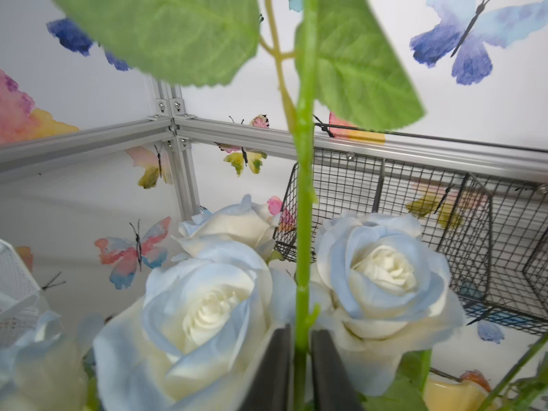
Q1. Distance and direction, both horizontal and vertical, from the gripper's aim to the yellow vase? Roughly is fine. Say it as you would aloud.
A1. Six inches to the right, seven inches down.

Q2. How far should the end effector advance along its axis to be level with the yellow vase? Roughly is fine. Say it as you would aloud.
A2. Three inches.

